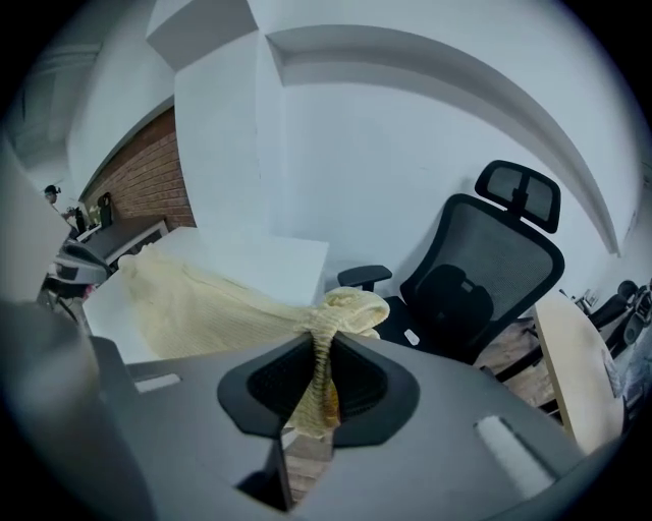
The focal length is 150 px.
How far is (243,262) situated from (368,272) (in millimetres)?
457

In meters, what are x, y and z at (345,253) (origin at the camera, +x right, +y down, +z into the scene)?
(0.113, -0.018, 0.786)

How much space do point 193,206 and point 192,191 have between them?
6.9 centimetres

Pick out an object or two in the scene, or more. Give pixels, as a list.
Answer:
- office chair [488,275]

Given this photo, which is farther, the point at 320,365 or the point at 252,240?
the point at 252,240

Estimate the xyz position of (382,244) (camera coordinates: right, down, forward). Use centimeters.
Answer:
(28.6, -6.2, 72.3)

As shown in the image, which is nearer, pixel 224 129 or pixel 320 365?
pixel 320 365

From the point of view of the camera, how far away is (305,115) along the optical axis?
0.458 metres

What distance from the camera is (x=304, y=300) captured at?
0.327 meters

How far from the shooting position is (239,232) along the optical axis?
0.586 m

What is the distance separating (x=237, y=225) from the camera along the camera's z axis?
0.570 meters

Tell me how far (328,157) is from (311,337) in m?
0.632

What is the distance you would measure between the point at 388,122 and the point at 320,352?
2.288 feet

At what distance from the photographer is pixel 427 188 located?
542 millimetres

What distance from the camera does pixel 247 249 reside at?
0.487 m

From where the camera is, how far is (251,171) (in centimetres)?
44.1

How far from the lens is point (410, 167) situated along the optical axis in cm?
51.1

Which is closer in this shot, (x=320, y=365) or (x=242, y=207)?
(x=320, y=365)
